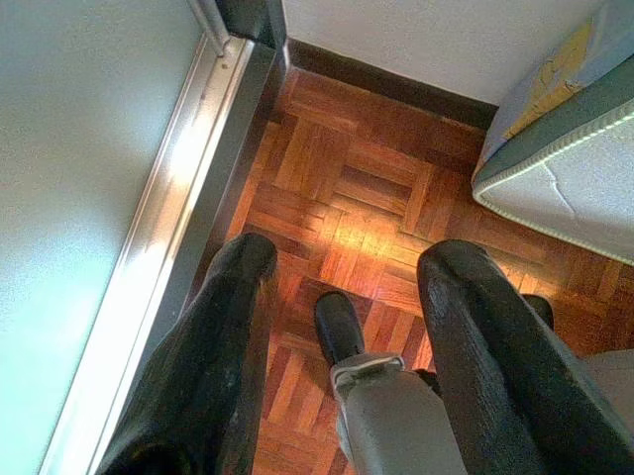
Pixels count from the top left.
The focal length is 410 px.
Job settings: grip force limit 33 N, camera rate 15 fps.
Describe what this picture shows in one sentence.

A downward view shows two dark gripper fingers above a wooden parquet floor, with a person's dark shoe and light trouser leg below, a metal-framed panel on the left and a padded, piped-edge item on the right.

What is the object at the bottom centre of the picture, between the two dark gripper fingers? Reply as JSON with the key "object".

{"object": "a person's leg and shoe"}

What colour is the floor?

The floor is reddish-brown.

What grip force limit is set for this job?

33 N

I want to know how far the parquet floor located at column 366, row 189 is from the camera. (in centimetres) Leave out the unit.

68.8

